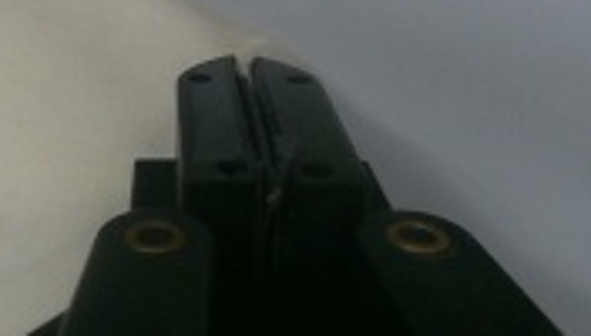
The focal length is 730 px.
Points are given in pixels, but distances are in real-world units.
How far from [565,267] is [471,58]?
0.036m

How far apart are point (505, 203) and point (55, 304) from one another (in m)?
0.070

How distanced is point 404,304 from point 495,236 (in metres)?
0.057

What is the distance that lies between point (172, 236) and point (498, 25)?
0.271 ft

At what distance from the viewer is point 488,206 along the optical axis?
0.396 feet

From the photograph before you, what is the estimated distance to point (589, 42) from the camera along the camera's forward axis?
0.435ft

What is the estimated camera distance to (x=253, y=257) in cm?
8.0

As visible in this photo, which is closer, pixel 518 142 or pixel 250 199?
pixel 250 199

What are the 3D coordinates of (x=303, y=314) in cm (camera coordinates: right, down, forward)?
(0.0, 1.5, 8.1)

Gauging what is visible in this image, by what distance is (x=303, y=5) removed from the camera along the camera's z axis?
13.1 cm

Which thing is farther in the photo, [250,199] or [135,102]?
[135,102]

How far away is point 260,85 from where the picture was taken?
9.6cm

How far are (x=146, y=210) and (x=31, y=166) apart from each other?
5.0 centimetres

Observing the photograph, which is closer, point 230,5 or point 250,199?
point 250,199

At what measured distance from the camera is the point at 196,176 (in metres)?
0.077

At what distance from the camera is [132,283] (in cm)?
6.6

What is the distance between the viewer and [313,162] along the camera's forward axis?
0.080 meters

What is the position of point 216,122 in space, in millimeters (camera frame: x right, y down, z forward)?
(-9, -5, 86)

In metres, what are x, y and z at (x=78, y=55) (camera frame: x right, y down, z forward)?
(-0.038, -0.020, 0.124)

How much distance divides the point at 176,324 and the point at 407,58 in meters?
0.080

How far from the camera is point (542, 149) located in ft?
0.409
